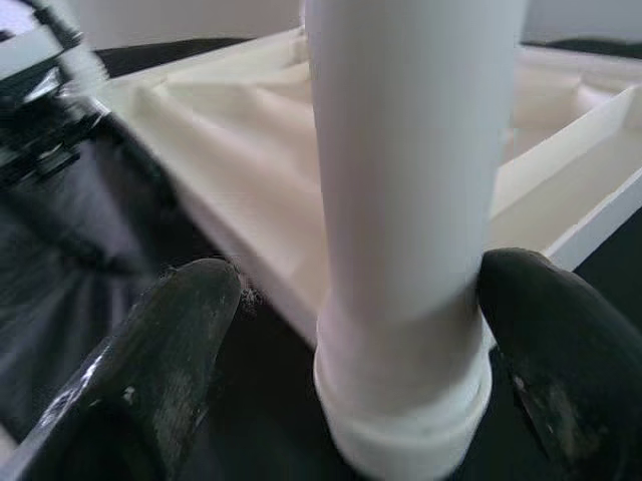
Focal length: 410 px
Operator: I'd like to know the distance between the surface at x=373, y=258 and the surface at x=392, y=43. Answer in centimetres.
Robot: ~3.6 cm
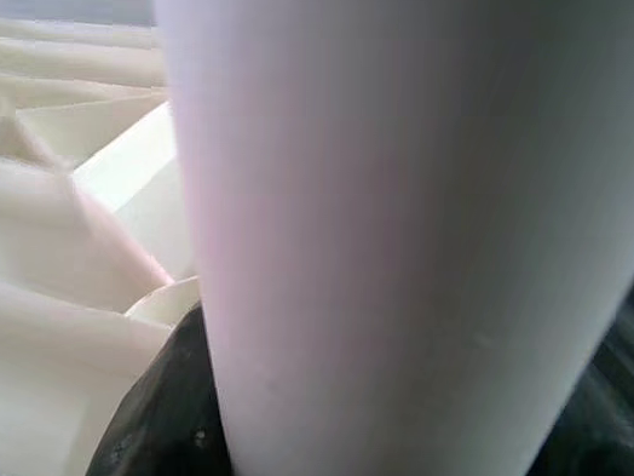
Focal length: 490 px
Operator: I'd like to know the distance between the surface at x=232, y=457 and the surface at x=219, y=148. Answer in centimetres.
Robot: ~3.9 cm
